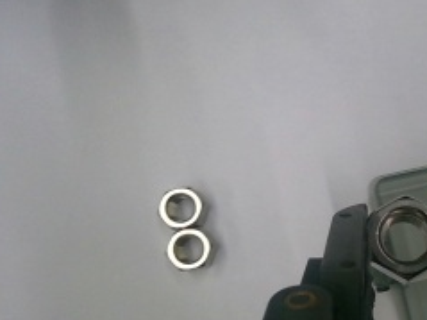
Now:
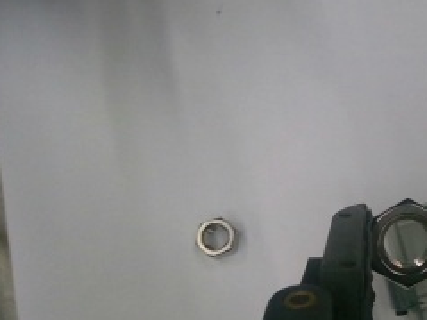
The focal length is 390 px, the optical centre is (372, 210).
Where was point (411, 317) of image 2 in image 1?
[393, 294]
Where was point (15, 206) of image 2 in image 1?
out of view
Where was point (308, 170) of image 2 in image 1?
[284, 133]
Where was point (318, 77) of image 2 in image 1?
[296, 29]
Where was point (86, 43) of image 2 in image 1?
out of view
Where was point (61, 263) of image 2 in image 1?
[10, 233]
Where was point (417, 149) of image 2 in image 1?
[405, 111]
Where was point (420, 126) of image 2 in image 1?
[409, 85]
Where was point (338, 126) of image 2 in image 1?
[318, 84]
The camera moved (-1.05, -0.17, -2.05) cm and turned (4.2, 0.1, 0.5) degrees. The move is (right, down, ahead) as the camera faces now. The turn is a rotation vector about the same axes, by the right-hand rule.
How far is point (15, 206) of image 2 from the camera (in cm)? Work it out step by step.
In image 1: out of view, so can't triangulate
Depth ≈ 21.7 cm
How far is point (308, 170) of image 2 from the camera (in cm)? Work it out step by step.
In image 1: (284, 133)
Lens distortion: small
Corrected for the turn = (284, 133) rotated by (-4.2, -0.1, -0.5) degrees = (284, 163)
Shift in x = 284 − 308 = -24 px
Pixels from centre = 284 − 372 = -88 px
Depth = (focal length × move right − pixels from centre × move ahead) / shift = (390 × (-1.05) − (-88) × (-2.05)) / (-24) = (-409.5 − 180.4) / (-24) = -589.9 / (-24) = 24.6 cm
